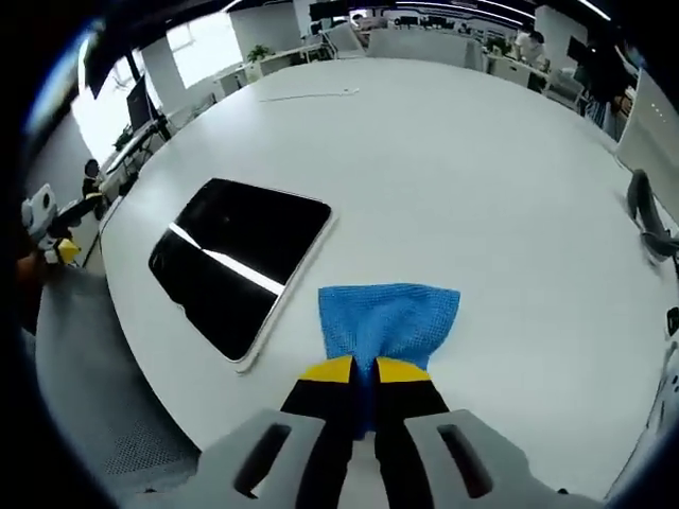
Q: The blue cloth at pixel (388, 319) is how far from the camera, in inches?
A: 4.9 in.
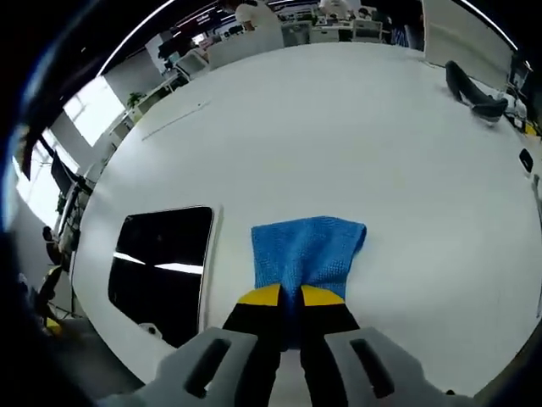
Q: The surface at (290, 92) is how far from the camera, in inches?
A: 11.2 in.
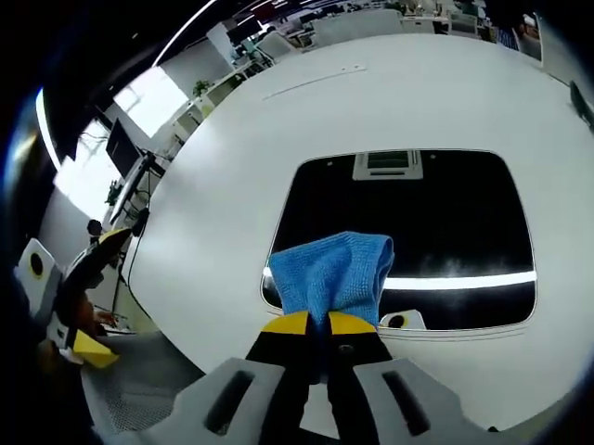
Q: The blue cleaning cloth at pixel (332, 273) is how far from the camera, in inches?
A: 4.4 in.
